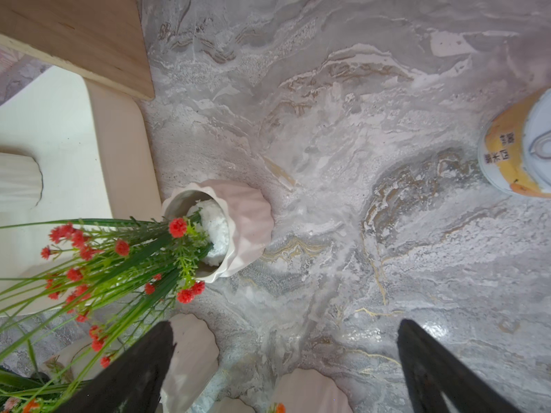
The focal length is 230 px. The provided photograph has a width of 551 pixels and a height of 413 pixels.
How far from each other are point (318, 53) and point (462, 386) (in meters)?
0.260

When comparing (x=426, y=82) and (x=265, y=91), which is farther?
(x=265, y=91)

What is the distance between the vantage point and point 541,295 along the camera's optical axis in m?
0.185

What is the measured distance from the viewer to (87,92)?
9.71 inches

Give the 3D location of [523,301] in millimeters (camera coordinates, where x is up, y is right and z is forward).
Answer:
(-75, 209, 190)

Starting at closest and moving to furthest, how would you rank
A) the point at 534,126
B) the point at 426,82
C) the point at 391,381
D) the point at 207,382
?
the point at 534,126
the point at 426,82
the point at 391,381
the point at 207,382

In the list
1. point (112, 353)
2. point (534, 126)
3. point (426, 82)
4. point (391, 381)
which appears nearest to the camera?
point (534, 126)

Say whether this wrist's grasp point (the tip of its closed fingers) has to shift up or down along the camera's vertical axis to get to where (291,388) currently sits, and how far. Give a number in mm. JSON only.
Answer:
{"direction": "down", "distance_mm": 126}

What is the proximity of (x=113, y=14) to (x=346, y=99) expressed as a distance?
29.2cm

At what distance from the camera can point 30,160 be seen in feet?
1.325

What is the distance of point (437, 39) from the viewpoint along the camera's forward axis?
0.652ft

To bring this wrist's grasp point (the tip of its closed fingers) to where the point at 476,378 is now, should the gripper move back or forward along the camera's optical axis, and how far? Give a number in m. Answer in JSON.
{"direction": "back", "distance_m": 0.030}

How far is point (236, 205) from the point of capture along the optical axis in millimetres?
208

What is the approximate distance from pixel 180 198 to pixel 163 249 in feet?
0.181

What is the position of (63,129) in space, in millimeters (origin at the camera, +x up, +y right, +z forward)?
(113, -333, 373)

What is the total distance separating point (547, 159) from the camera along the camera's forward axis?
0.444 ft

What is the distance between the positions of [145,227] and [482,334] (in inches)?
11.59

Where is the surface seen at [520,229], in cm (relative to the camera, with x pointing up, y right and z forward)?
(-1.8, 20.5, 18.7)

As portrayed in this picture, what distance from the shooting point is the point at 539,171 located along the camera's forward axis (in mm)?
137

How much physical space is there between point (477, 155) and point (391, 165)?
6.7 centimetres

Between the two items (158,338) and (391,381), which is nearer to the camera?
(158,338)

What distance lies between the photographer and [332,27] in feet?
0.753

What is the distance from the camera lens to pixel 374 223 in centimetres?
22.8

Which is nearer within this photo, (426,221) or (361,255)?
(426,221)

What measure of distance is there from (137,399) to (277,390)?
21.7cm

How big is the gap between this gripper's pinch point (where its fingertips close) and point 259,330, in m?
0.209

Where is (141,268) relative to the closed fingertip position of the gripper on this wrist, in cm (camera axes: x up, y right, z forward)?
(0.9, -9.7, 7.0)
